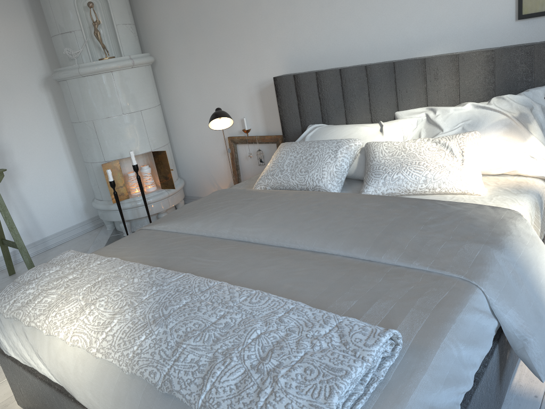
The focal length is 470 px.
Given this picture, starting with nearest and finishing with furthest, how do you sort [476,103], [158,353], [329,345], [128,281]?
1. [329,345]
2. [158,353]
3. [128,281]
4. [476,103]

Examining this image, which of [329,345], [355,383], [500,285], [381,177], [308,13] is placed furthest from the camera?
[308,13]

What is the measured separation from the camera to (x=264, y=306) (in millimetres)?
1252

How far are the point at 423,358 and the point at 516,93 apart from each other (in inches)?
66.0

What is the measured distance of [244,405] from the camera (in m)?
0.97

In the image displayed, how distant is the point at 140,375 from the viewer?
1153 millimetres

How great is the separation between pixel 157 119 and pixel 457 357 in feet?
10.3

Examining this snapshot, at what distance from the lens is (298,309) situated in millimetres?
1215

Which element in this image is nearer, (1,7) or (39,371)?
(39,371)

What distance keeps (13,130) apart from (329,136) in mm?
2502

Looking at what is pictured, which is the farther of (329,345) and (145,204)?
(145,204)

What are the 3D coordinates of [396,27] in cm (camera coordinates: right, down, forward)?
(69, -103, 263)

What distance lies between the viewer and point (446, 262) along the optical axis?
1.41m

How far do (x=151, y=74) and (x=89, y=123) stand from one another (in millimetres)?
632

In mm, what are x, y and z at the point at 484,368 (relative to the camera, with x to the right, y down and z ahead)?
(583, 429, 1300)

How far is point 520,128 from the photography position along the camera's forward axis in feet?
6.78

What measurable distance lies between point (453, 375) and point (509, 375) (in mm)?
628

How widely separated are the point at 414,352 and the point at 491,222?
29.7 inches

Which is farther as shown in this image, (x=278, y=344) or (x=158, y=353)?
(x=158, y=353)

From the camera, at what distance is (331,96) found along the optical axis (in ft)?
9.34

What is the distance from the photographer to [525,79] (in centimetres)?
219

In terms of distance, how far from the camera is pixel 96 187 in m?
3.75

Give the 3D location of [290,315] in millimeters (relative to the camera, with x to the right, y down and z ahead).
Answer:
(45, 259, 1193)
